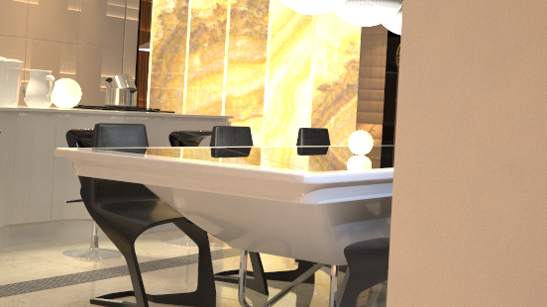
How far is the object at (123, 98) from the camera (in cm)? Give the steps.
Edge pixels: (105, 97), (137, 97)
Real size ≈ 25.2 cm
Apparent size = 137 - 105 = 32 px
Focal length ≈ 880 px
Depth = focal length * real size / apparent size = 880 * 25.2 / 32 = 693.0 cm
